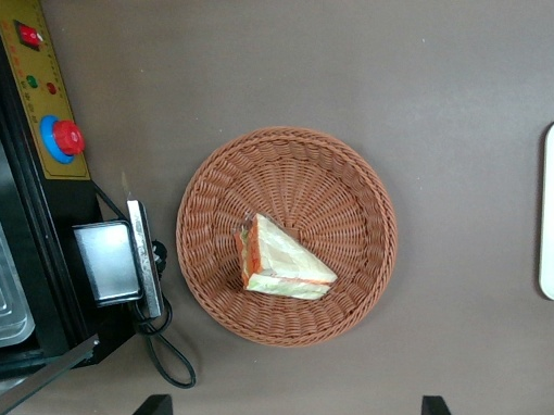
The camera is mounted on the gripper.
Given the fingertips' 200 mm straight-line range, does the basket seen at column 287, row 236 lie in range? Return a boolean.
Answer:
False
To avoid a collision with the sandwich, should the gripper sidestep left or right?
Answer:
right
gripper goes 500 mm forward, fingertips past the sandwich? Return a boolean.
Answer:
True
